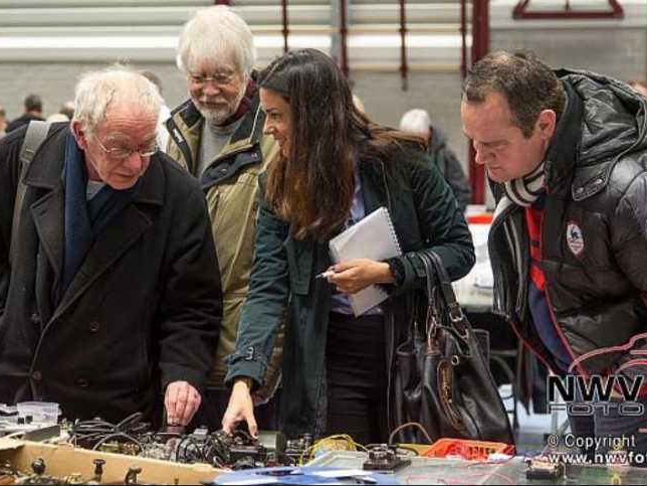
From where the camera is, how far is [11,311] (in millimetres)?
3065

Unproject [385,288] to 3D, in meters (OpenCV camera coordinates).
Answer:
(0.15, 0.11, 3.07)

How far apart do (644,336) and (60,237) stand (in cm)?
136

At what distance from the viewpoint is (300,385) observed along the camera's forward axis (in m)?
3.12

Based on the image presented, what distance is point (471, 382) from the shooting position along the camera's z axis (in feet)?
9.78

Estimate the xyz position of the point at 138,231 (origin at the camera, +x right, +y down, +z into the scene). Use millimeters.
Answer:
(-443, -26, 3042)

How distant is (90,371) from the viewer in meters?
3.03

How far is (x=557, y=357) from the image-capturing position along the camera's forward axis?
295 cm

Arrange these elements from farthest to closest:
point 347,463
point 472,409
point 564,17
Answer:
1. point 564,17
2. point 472,409
3. point 347,463

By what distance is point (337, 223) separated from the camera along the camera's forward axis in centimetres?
308

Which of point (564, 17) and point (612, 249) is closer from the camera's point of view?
point (612, 249)

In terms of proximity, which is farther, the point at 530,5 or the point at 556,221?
the point at 530,5

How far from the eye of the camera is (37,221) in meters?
3.04

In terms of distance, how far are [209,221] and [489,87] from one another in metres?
0.85

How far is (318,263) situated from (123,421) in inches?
24.5

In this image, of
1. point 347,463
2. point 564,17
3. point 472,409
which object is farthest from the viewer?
point 564,17

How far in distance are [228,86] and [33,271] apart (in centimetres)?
73

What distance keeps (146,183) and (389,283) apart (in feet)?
2.08

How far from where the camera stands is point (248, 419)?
2794mm

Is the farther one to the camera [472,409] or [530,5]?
[530,5]

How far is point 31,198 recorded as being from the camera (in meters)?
3.07

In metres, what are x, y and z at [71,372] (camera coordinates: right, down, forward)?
(-0.60, 0.31, 3.04)

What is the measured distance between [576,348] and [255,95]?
1.19 meters
